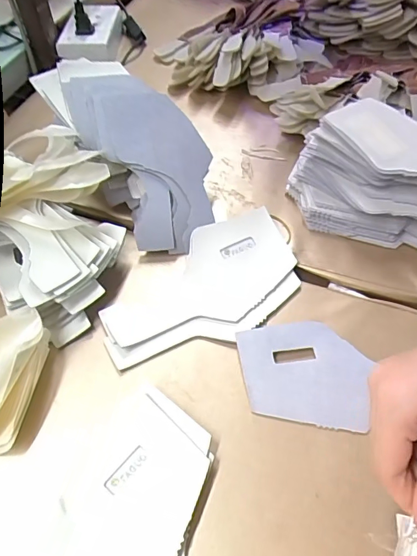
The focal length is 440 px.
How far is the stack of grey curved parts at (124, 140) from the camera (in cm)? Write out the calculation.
Opposite edges: (63, 60), (187, 252)
Real size ≈ 23.7 cm
Apparent size = sqrt((187 - 63)^2 + (252 - 60)^2) = 229 px
Distance = focal length * real size / apparent size = 440 * 23.7 / 229 = 45.5 cm
